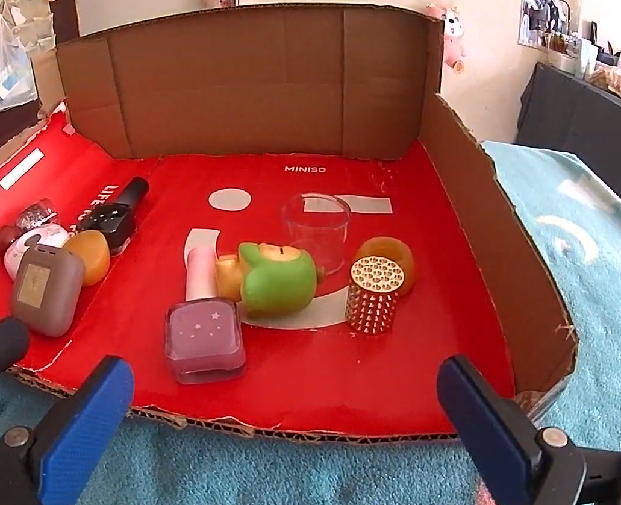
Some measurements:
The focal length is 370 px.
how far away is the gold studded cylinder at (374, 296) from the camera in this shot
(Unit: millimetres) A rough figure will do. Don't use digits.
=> one hundred sixty-five millimetres
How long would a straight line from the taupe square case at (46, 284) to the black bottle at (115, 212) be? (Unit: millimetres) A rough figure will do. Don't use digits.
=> seventy-eight millimetres
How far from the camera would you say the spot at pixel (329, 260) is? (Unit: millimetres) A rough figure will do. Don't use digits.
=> two hundred sixteen millimetres
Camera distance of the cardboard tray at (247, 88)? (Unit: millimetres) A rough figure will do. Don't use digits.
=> two hundred ninety-four millimetres
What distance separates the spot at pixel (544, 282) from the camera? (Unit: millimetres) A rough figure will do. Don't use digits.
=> one hundred nine millimetres
